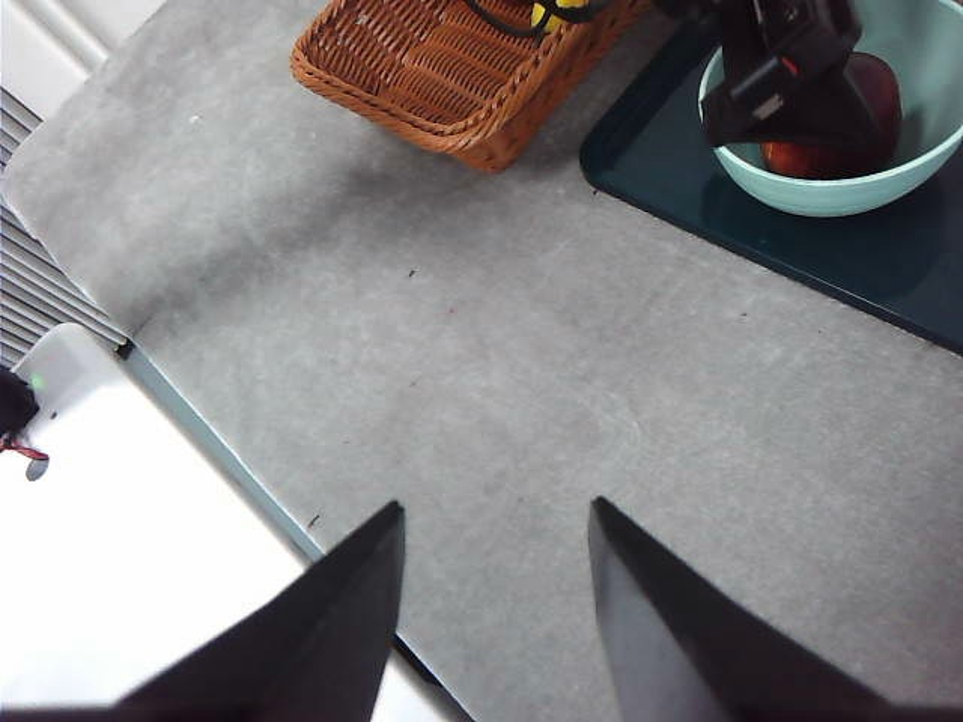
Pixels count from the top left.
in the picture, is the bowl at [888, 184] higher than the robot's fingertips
yes
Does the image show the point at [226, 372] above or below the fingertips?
above
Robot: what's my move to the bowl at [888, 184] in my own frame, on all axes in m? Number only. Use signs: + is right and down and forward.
(+0.163, -0.038, +0.185)
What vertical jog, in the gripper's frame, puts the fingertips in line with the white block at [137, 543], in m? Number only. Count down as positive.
+0.177
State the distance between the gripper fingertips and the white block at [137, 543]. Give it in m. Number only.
0.361
